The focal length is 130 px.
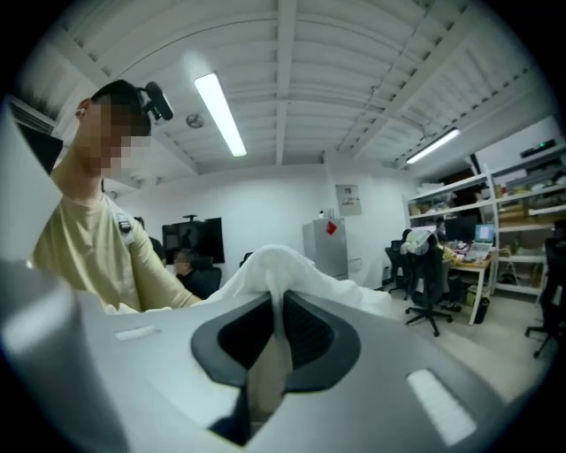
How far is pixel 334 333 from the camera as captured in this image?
0.055 metres

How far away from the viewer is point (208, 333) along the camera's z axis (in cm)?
5.1
